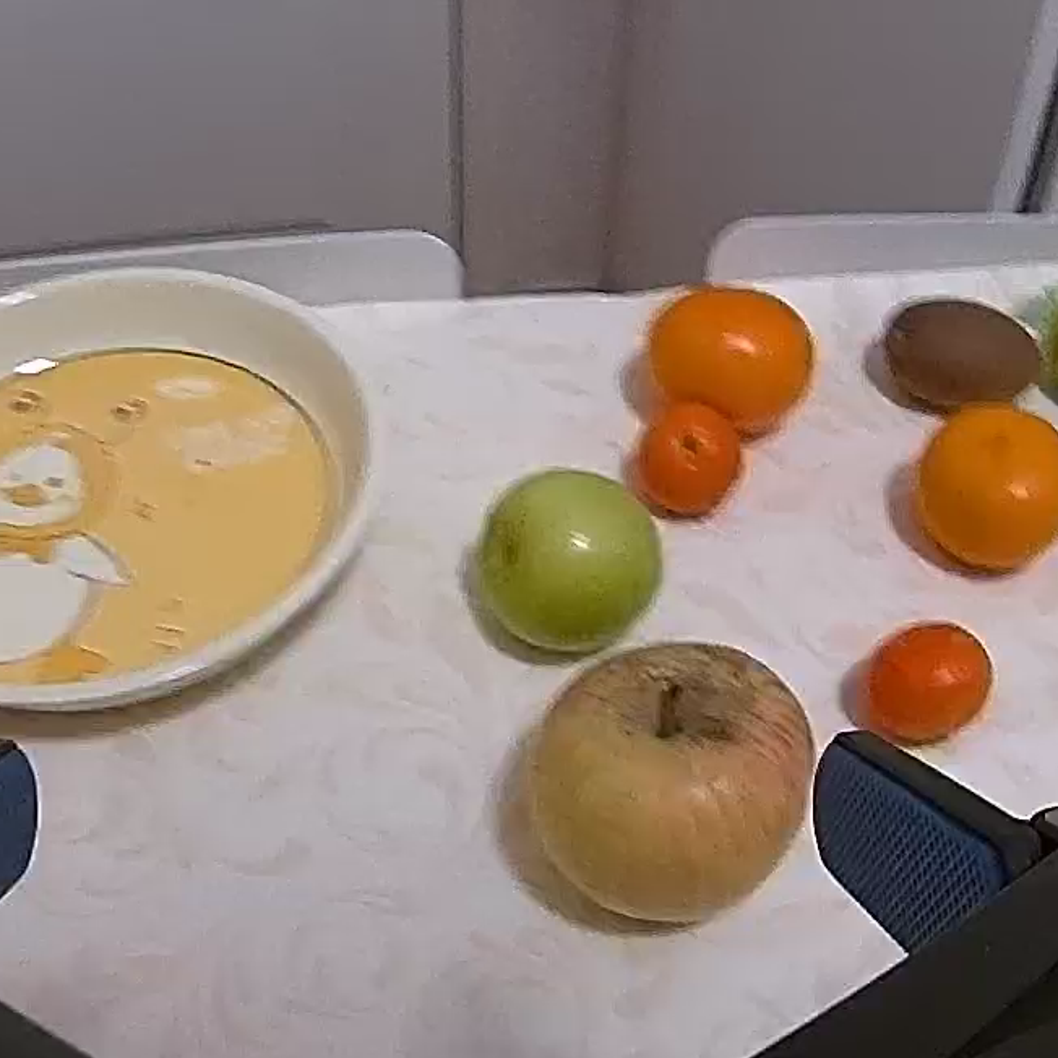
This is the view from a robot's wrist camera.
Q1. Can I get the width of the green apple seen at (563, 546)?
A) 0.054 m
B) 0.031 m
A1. A

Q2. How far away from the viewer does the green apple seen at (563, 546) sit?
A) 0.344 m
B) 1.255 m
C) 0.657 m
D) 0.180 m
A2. A

